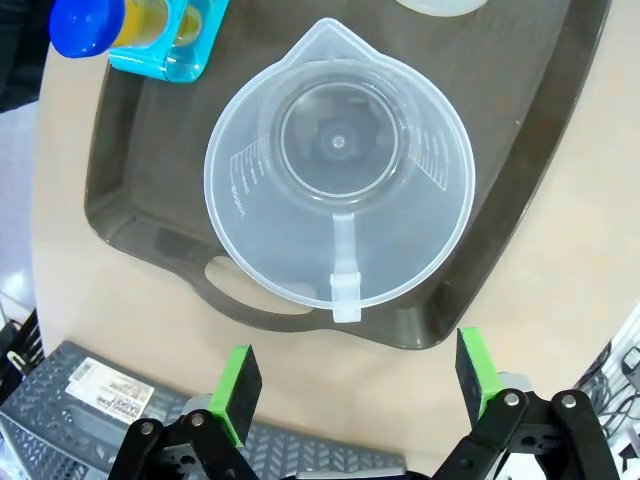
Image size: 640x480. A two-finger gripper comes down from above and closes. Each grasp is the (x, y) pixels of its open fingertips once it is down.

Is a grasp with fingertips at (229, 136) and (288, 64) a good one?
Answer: No

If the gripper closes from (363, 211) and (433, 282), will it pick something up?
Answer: Yes

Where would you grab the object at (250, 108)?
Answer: [[200, 89], [294, 150]]

